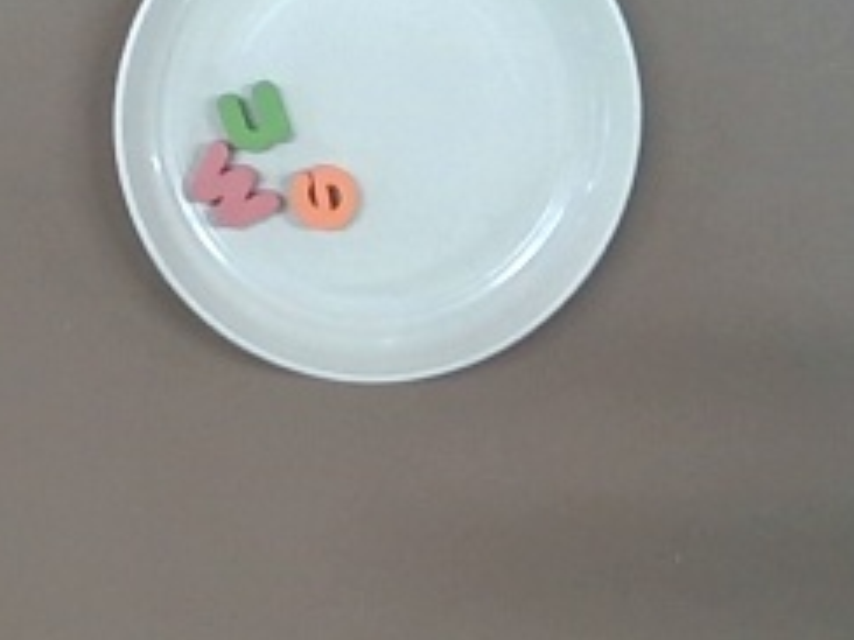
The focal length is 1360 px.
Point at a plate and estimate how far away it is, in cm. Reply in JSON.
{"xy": [446, 47], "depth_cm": 52.2}
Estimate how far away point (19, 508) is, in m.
0.575
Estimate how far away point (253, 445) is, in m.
0.567
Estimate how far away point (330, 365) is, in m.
0.540
